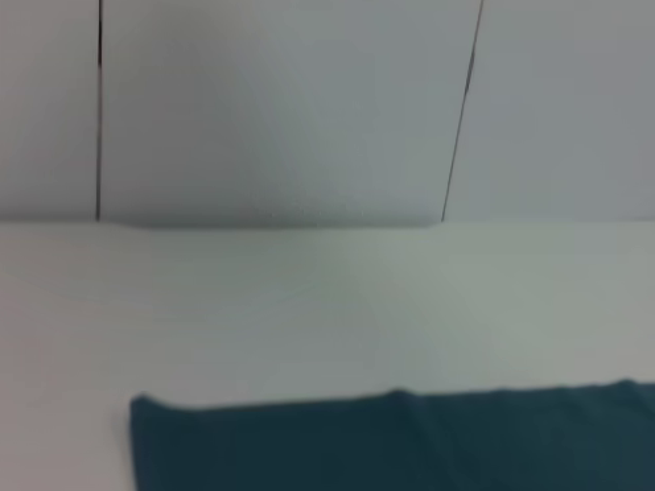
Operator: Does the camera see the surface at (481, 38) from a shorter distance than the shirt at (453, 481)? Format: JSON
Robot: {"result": false}
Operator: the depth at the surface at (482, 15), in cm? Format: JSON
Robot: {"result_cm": 86.9}
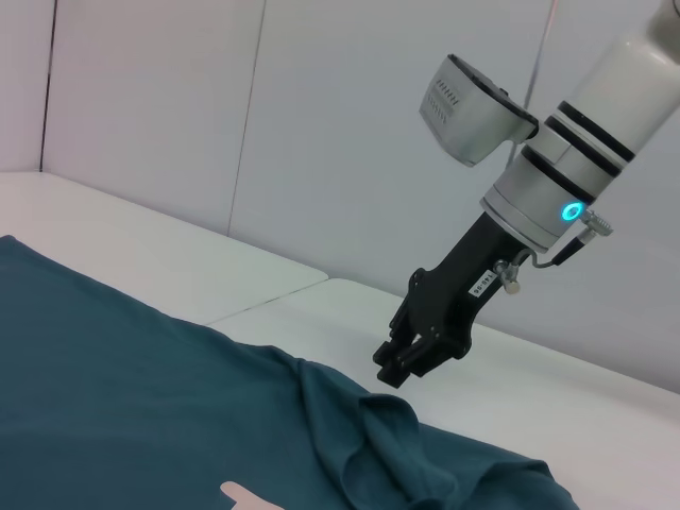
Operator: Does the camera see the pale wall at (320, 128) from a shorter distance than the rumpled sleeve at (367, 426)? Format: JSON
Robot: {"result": false}
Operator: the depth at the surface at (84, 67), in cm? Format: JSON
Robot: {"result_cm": 105.5}
